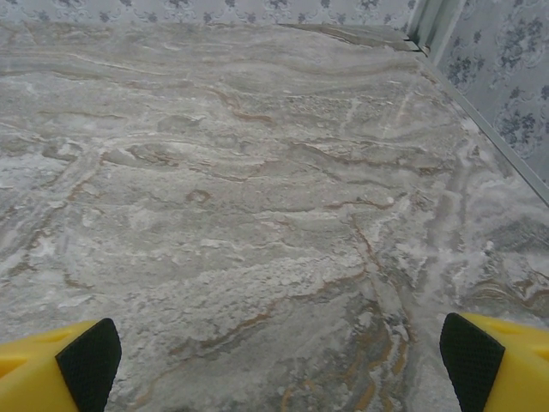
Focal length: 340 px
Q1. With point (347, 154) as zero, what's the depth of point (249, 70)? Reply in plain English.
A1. Point (249, 70) sits deeper in the scene than point (347, 154), by 69 mm.

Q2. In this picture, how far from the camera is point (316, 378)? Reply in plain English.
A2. The range from the camera to point (316, 378) is 148 mm.

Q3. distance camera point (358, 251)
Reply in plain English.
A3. The z-distance from the camera to point (358, 251) is 193 mm.

